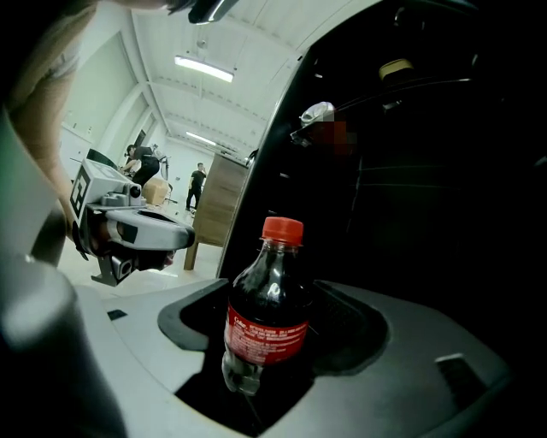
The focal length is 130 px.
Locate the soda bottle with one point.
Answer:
[267, 317]

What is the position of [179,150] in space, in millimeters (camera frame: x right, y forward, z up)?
(-4382, 5010, 3174)

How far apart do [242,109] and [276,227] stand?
4056 millimetres

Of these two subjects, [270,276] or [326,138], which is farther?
[326,138]

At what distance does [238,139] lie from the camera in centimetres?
463.7

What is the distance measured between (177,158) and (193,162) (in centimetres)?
82.0

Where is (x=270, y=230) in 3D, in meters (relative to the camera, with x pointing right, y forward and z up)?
(0.000, 0.102, -0.011)

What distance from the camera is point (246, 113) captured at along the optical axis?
2.923 metres

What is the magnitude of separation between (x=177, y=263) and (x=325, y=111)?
1.030 meters

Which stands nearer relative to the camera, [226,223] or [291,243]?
[291,243]

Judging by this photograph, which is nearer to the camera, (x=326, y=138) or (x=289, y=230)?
(x=289, y=230)

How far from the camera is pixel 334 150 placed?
0.224m

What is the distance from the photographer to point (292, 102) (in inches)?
8.74

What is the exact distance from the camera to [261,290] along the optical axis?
8.8 centimetres

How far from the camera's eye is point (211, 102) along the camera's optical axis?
251.5 centimetres

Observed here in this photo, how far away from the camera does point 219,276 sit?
189 millimetres

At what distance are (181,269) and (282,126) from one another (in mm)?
902

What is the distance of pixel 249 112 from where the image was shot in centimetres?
295.3
